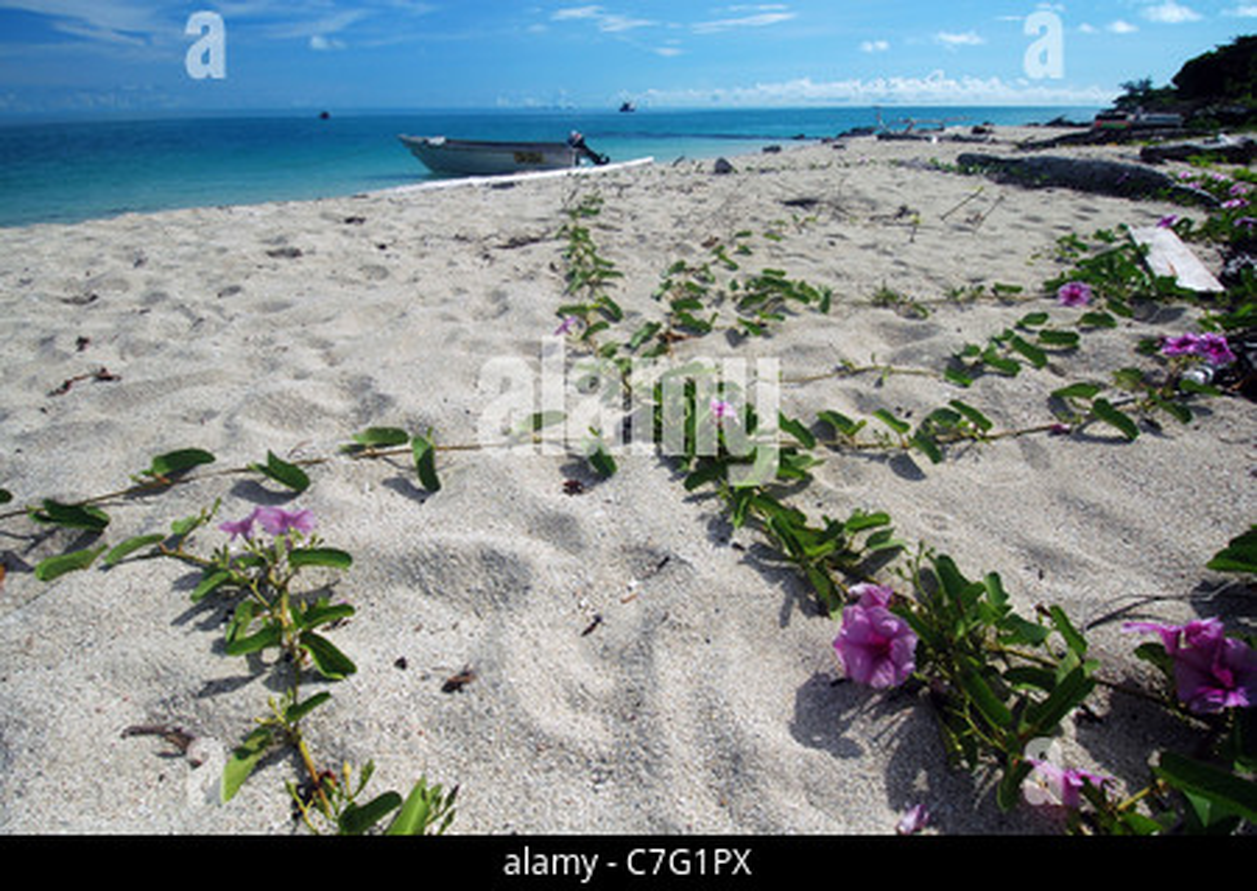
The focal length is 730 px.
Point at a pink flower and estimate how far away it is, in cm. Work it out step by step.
Position in the image: (875, 641)
Edge pixels: (861, 587), (886, 688)
Size in the image = sqrt((886 - 861)^2 + (688 - 587)^2) = 104 px
True size ≈ 6.4 cm
Distance = focal length * true size / size in the image = 730 * 6.4 / 104 = 44.9 cm
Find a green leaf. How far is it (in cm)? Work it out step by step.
Position in the image: (71, 515)
Edge pixels: (32, 512), (107, 520)
Size in the image = sqrt((107 - 32)^2 + (520 - 512)^2) = 75 px
True size ≈ 5.6 cm
Distance = focal length * true size / size in the image = 730 * 5.6 / 75 = 54.5 cm
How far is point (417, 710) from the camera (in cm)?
45.2
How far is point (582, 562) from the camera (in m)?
0.53
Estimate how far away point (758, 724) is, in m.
0.45
